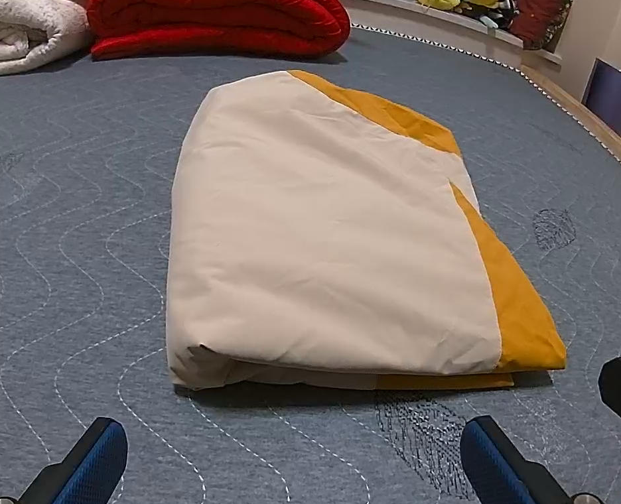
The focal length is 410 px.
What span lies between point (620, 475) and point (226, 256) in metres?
0.38

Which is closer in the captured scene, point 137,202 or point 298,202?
point 298,202

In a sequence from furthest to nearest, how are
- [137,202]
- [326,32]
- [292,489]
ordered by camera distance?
[326,32]
[137,202]
[292,489]

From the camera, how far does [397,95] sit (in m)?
0.78

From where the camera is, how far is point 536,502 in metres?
0.07

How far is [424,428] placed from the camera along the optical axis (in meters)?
0.26

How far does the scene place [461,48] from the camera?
4.299 feet

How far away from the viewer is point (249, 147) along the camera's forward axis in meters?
0.35

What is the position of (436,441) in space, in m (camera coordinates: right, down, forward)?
(0.091, 0.132, 0.256)

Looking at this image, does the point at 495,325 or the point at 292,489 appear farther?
the point at 495,325

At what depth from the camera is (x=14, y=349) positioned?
25.2 centimetres

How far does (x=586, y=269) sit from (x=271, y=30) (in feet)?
2.47

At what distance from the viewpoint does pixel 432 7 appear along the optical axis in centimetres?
121.2

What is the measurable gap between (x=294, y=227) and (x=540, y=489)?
24.0cm

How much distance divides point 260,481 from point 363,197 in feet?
0.76

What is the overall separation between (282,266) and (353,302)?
5.1 centimetres

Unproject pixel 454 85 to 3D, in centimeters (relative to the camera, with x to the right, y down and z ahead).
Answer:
(37.2, -43.9, 95.3)

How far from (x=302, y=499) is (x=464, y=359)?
0.14 metres

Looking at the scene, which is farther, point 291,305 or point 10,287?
point 10,287

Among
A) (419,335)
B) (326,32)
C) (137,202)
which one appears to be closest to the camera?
(419,335)

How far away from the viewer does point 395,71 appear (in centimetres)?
92.0

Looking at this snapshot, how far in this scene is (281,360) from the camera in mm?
226

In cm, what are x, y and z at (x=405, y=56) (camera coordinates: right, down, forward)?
(27.4, -57.1, 106.8)
